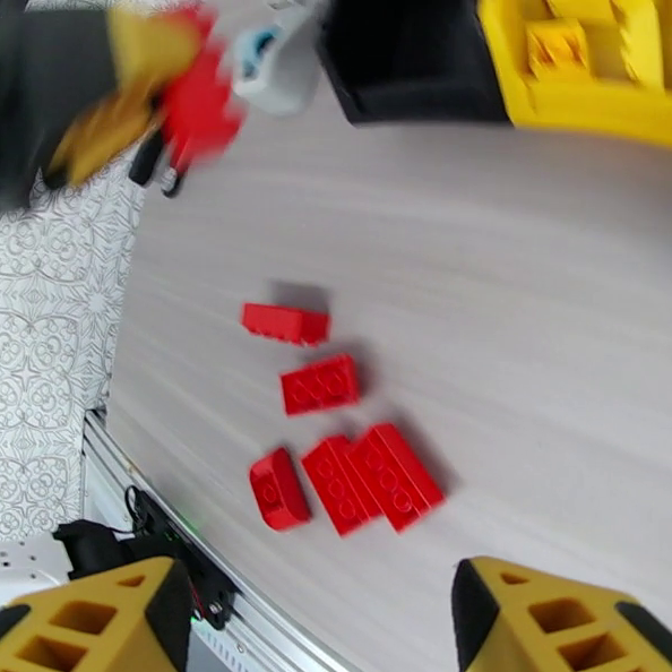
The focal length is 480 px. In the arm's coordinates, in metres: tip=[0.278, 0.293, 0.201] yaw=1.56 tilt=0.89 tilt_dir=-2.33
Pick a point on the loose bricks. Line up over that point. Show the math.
Loose bricks: at (344, 441)
Spot straight below the gripper: (570, 455)
Error right in the picture ≈ -0.148 m
Error up in the picture ≈ 0.003 m
Picture right, in the arm's axes = (cos(yaw), sin(yaw)) = (cos(1.56), sin(1.56)) = (0.011, 1.000)
Picture up, in the arm's axes = (-sin(yaw), cos(yaw)) = (-1.000, 0.011)
Move = error right × picture right + error up × picture up = -0.148 × (0.011, 1.000) + 0.003 × (-1.000, 0.011) = (-0.005, -0.148) m
Goal = tip + move = (0.278, 0.293) + (-0.005, -0.148) = (0.273, 0.145) m
Length of the move = √((-0.005)² + (-0.148)²) = 0.148 m
Lined up before the move (within 0.02 m)? 0.148 ≥ 0.02, so no
